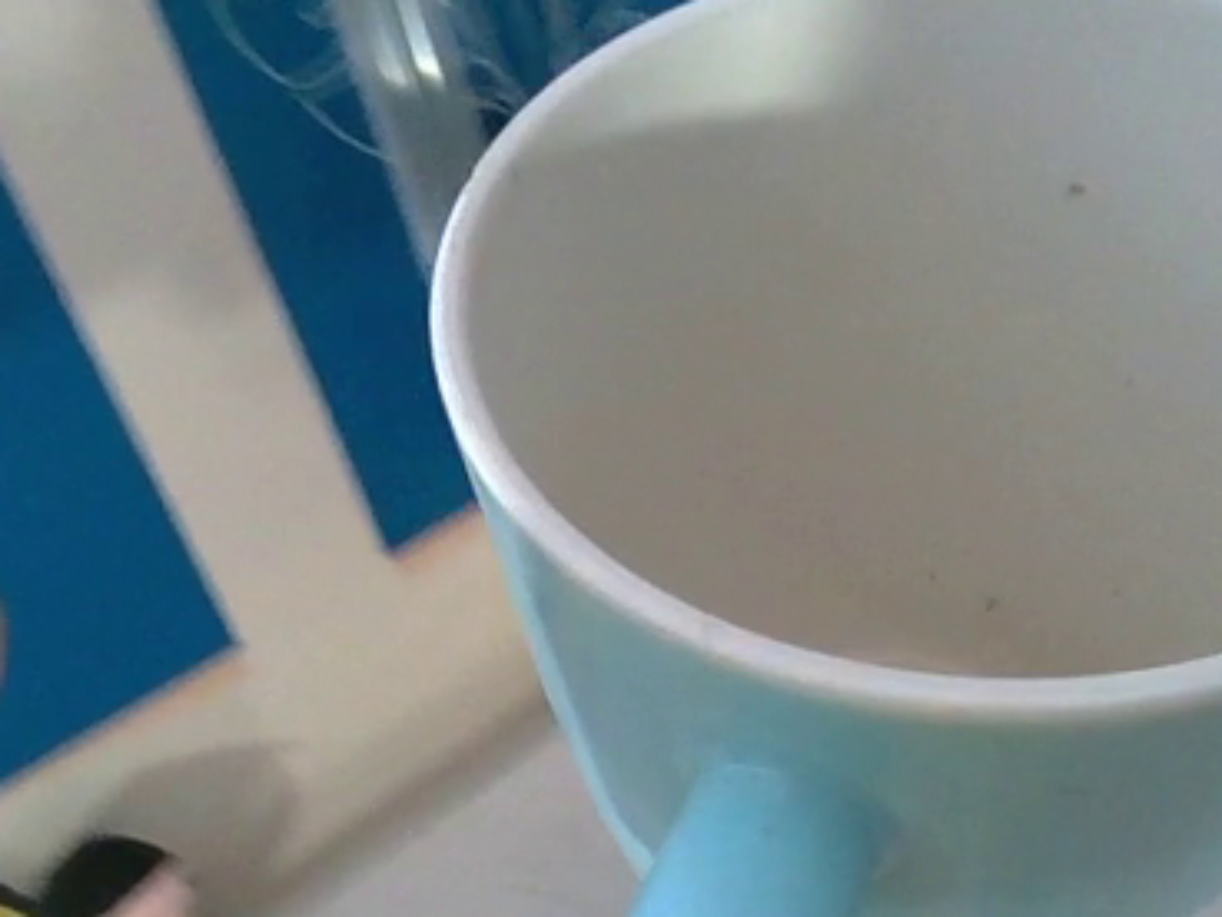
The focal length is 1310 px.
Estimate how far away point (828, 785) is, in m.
0.08
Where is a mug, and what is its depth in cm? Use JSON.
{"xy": [1007, 370], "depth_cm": 14.1}
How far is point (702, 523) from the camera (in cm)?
14.6
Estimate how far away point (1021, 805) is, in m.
0.08
